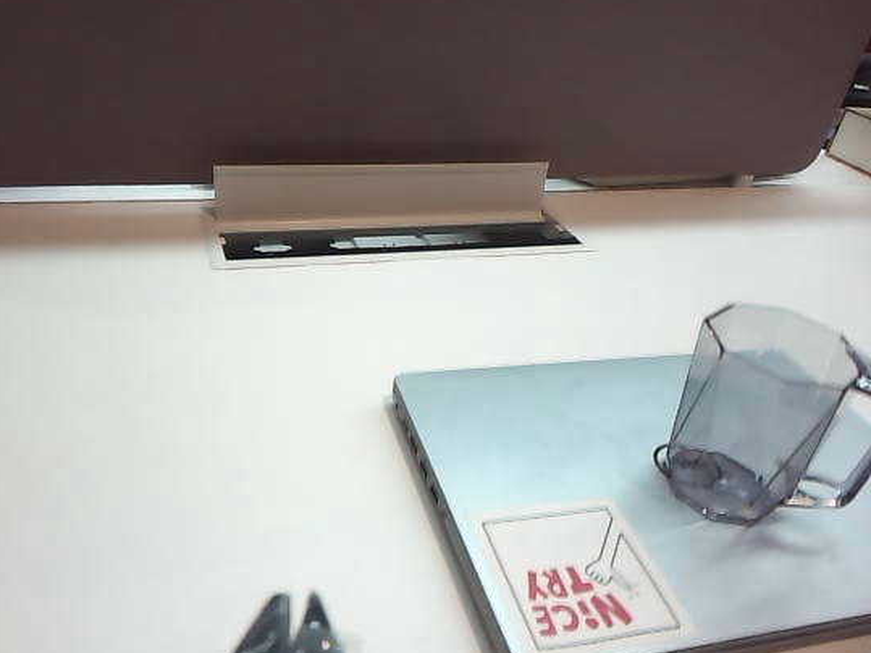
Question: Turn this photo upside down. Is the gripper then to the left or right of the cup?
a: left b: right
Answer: b: right

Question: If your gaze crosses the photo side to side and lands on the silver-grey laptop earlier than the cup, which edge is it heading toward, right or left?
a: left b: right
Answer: b: right

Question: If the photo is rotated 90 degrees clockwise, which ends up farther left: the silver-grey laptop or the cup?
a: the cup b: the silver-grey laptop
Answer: b: the silver-grey laptop

